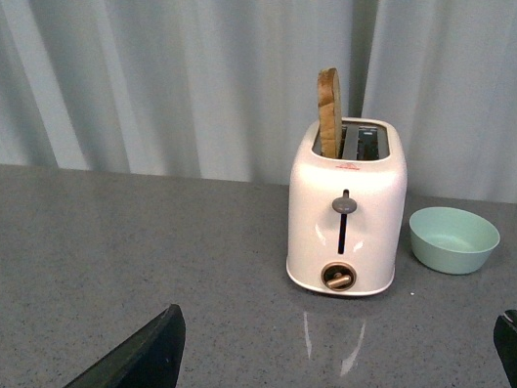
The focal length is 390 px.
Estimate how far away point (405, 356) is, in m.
0.399
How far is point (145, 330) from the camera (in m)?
0.087
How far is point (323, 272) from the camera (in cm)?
43.6
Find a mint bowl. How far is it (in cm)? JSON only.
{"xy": [452, 240], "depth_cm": 59.1}
